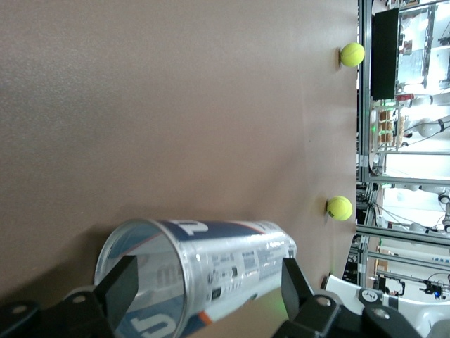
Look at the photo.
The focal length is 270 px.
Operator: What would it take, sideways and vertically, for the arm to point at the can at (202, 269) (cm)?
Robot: It needs 0.4 cm left and 0.9 cm up.
